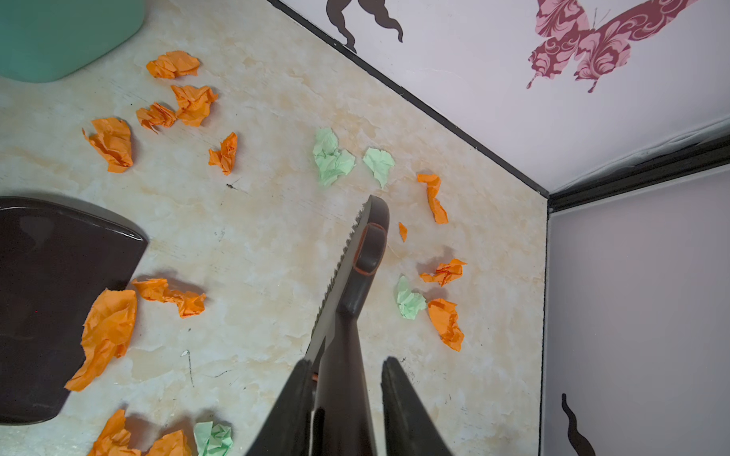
Question: What depth would a depth sensor at the camera report for the bin seen at (54, 27) in millimetres? Number only.
Answer: 225

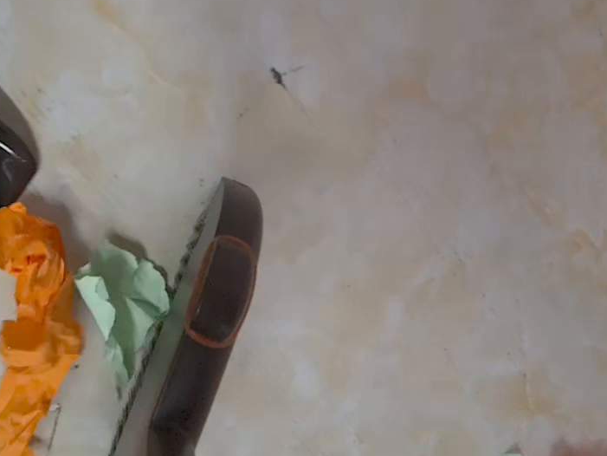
Question: What depth would a depth sensor at the camera report for the orange wad seen at (33, 332) in millimetres? Number only.
Answer: 229

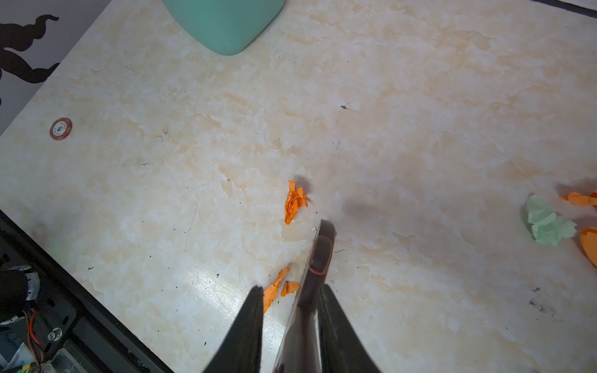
Question: What depth would a depth sensor at the camera report for the red chip seen at (61, 129) in millimetres? Number only.
Answer: 374

